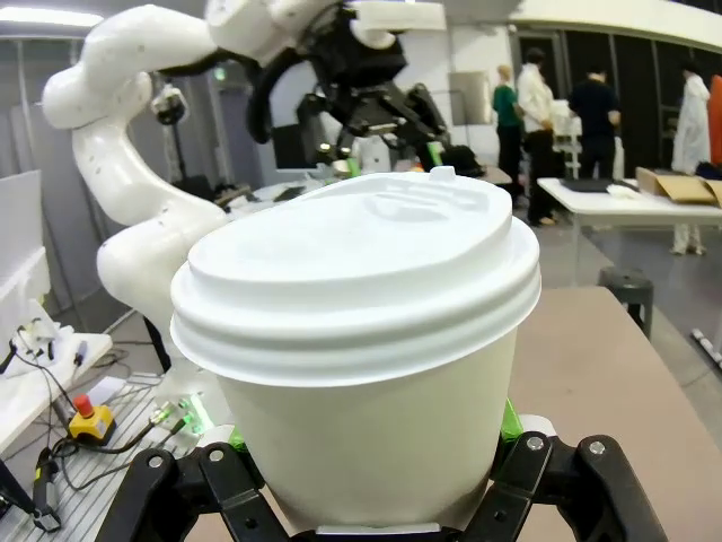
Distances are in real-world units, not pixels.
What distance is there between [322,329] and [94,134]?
744 millimetres

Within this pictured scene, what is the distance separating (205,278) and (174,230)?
595 millimetres

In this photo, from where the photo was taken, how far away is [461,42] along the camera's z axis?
17.375ft

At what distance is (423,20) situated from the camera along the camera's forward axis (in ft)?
0.922

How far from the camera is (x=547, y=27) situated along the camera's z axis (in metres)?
4.788

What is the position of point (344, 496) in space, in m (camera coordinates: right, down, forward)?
(-0.004, 0.047, 0.080)

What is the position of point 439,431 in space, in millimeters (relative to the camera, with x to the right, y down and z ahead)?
(15, 29, 74)

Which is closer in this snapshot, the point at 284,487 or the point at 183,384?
the point at 284,487

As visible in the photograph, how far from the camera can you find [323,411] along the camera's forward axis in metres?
0.068

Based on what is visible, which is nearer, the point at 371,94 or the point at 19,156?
the point at 371,94

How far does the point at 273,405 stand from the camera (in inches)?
2.77

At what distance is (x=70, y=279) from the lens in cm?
297.6

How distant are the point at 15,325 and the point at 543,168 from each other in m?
4.380

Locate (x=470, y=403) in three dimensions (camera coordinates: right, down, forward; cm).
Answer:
(2.1, 2.4, 7.5)

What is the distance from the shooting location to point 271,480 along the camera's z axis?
90mm

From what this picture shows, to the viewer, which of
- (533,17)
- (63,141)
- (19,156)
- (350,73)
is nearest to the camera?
(350,73)

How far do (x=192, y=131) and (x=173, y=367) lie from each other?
471.8 cm

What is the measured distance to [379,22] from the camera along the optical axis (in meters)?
0.272

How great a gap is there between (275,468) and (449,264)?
0.058 meters

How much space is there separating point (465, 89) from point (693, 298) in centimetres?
440.2

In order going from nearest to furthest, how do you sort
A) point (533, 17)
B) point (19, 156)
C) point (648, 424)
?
1. point (648, 424)
2. point (19, 156)
3. point (533, 17)

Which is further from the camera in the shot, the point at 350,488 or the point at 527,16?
the point at 527,16

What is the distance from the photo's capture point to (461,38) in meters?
5.277
